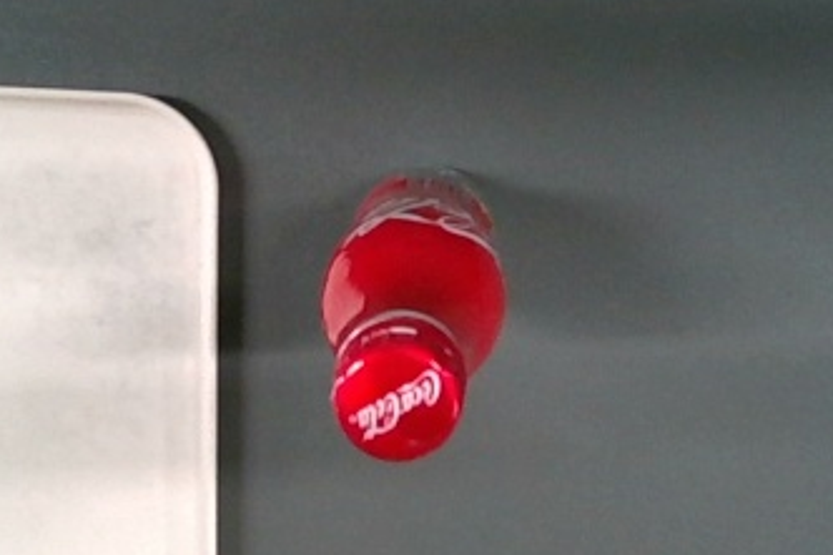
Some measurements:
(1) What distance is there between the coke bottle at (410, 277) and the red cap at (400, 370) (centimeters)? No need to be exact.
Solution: roughly 4 cm
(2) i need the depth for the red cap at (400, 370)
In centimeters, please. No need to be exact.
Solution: roughly 19 cm
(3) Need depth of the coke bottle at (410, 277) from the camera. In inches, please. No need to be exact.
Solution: roughly 9 in
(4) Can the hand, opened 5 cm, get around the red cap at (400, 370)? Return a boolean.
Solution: true
